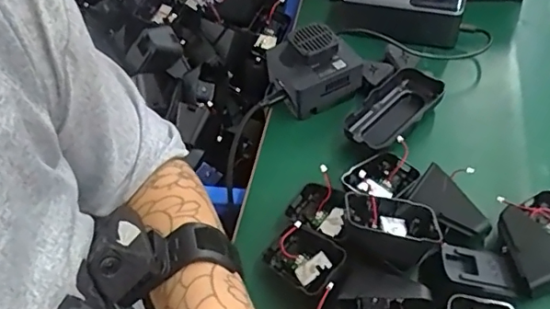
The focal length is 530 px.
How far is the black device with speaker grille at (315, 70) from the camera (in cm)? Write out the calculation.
Edge pixels: (286, 104), (356, 53)
Physical size: about 9.0 cm
Apparent size = sqrt((356 - 286)^2 + (104 - 53)^2) = 87 px
Depth = focal length * physical size / apparent size = 530 * 9.0 / 87 = 54.8 cm
